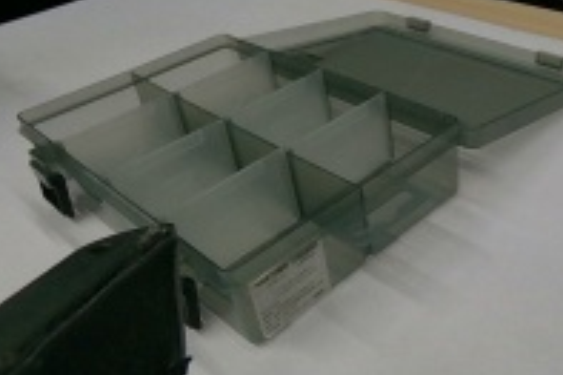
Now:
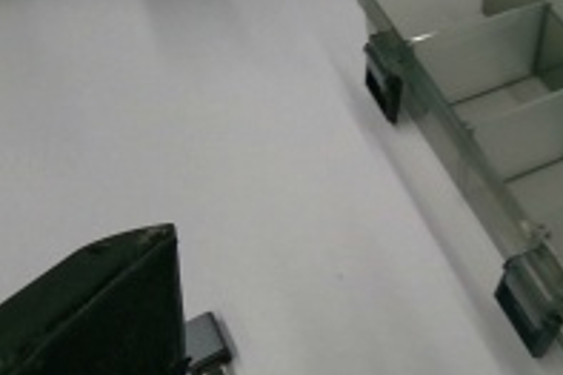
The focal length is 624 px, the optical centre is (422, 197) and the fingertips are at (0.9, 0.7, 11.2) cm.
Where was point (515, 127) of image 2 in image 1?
[147, 169]
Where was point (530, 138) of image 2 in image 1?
[172, 181]
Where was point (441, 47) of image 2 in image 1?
[86, 137]
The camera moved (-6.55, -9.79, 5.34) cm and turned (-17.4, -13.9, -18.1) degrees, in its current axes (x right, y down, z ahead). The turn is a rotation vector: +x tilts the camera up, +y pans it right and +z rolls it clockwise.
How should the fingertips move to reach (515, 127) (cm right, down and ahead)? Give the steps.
Match in image 1: (147, 169)
Lens distortion: small
With the camera's turn undone = (147, 169) rotated by (17.4, 13.9, 18.1) degrees = (350, -82)
Parallax in y = -82 - 127 = -209 px
Pixels from centre = -82 - 197 = -279 px
Depth = (focal length * move down - pixels from centre * move ahead) / parallax = (624 * (-9.79) - (-279) * 5.34) / (-209) = (-6108.96 - (-1489.86)) / (-209) = -4619.1 / (-209) = 22.1 cm
Right of the camera = (x - centre x) * depth / focal length = (515 - 422) * 22.1 / 624 = 3.3 cm
Down from the camera = (y - centre y) * depth / focal length = (127 - 197) * 22.1 / 624 = -2.5 cm
Offset = (right, down, depth) - fingertips = (3.3, -2.5, 22.1) - (0.9, 0.7, 11.2) = (2.4, -3.2, 10.9) cm
If I closed now, would that point be between the fingertips? no
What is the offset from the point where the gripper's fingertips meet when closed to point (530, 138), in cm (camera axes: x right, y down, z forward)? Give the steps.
Match in image 1: (172, 181)
Lens distortion: small
With the camera's turn undone = (172, 181) rotated by (17.4, 13.9, 18.1) degrees = (370, -63)
Parallax in y = -63 - 138 = -201 px
Pixels from centre = -63 - 197 = -260 px
Depth = (focal length * move down - pixels from centre * move ahead) / parallax = (624 * (-9.79) - (-260) * 5.34) / (-201) = (-6108.96 - (-1388.4)) / (-201) = -4720.56 / (-201) = 23.5 cm
Right of the camera = (x - centre x) * depth / focal length = (530 - 422) * 23.5 / 624 = 4.1 cm
Down from the camera = (y - centre y) * depth / focal length = (138 - 197) * 23.5 / 624 = -2.2 cm
Offset = (right, down, depth) - fingertips = (4.1, -2.2, 23.5) - (0.9, 0.7, 11.2) = (3.2, -2.9, 12.3) cm
If I closed now, would that point be between the fingertips? no
